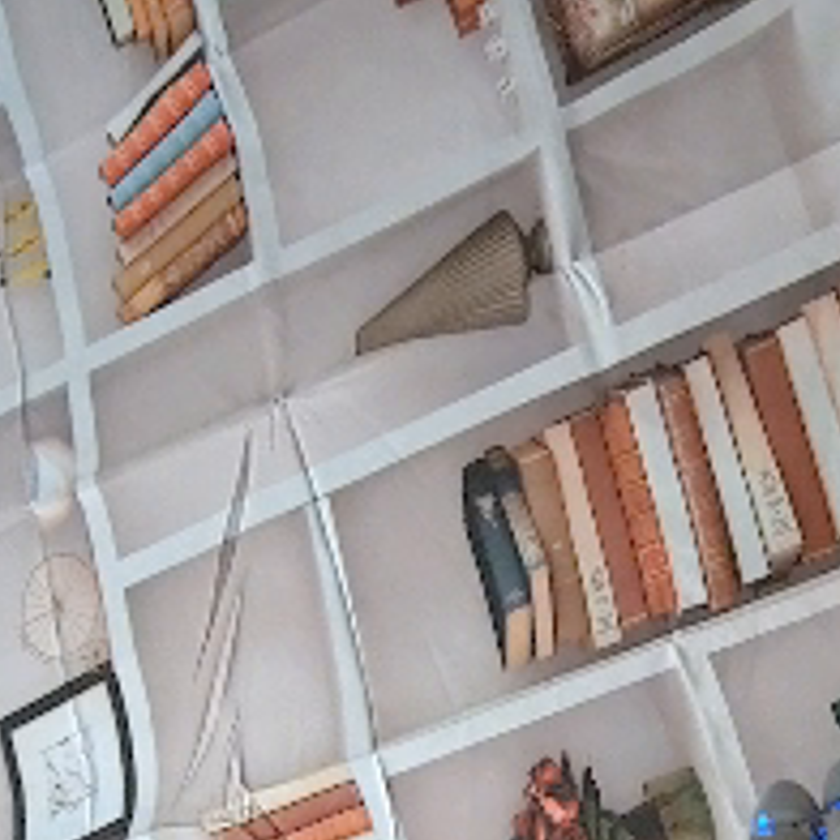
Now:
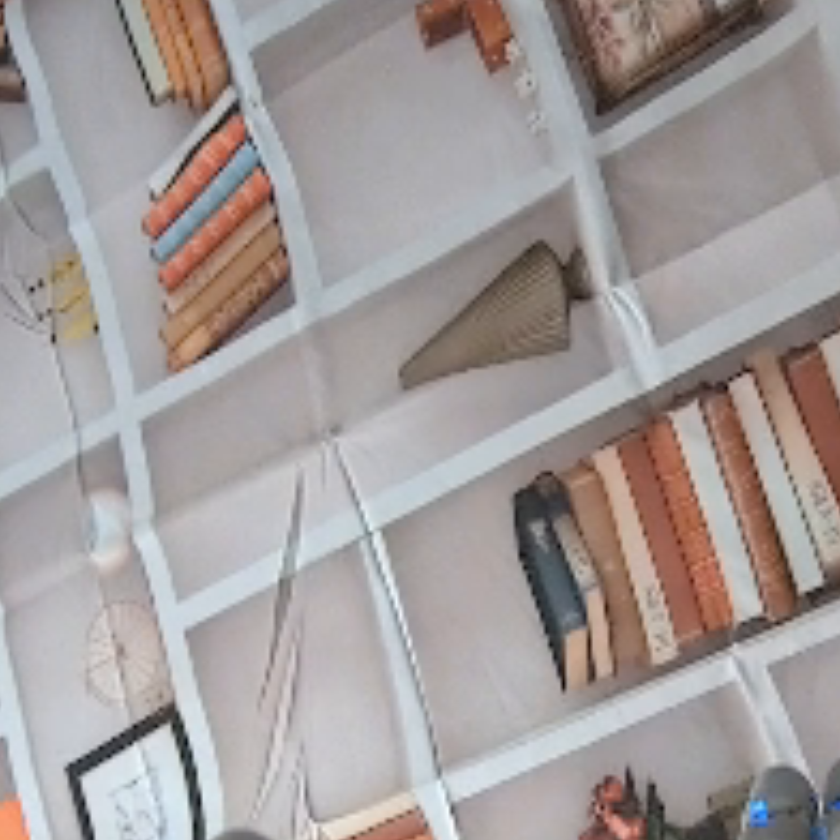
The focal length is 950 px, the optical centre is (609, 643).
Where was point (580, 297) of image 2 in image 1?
[540, 271]
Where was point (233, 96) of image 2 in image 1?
[198, 43]
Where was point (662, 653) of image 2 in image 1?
[605, 636]
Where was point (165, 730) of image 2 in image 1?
[100, 689]
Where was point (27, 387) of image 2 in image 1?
out of view
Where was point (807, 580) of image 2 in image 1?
[752, 570]
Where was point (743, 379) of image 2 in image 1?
[699, 362]
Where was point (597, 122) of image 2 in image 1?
[567, 92]
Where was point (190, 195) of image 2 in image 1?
[150, 142]
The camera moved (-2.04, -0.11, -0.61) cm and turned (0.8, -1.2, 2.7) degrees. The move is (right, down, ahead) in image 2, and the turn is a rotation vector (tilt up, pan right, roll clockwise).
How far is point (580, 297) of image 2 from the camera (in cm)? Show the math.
Same point in image 1: (540, 271)
Lens distortion: small, but non-square pixels can throw off triangulation
Depth ≈ 56.7 cm
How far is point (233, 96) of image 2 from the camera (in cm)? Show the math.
Same point in image 1: (198, 43)
Lens distortion: small, but non-square pixels can throw off triangulation
Depth ≈ 66.0 cm
